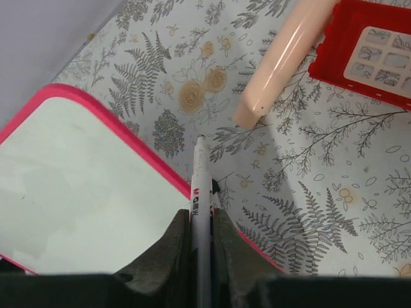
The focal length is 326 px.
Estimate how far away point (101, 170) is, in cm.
20.9
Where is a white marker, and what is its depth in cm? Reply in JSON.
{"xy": [201, 182], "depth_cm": 14.5}
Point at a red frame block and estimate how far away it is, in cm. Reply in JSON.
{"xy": [397, 54], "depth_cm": 25.8}
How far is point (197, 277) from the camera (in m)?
0.101
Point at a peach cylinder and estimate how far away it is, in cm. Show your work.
Position in the image: (277, 56)
Edges: (270, 45), (299, 64)
Size in the image = sqrt((299 - 270)**2 + (64 - 45)**2) = 35 px
True size ~ 3.2 cm
Distance = focal length * true size / size in the image = 326 * 3.2 / 35 = 29.8 cm
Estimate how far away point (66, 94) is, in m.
0.169
